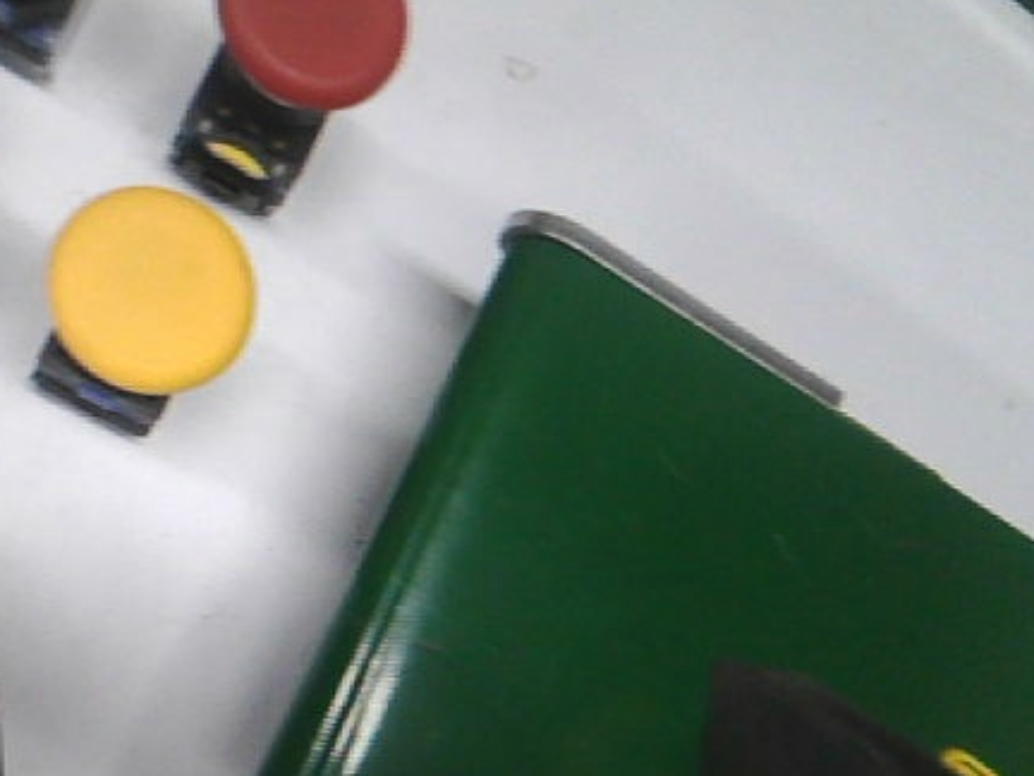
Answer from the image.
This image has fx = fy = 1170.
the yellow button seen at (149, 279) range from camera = 21 centimetres.
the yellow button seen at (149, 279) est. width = 4 centimetres.
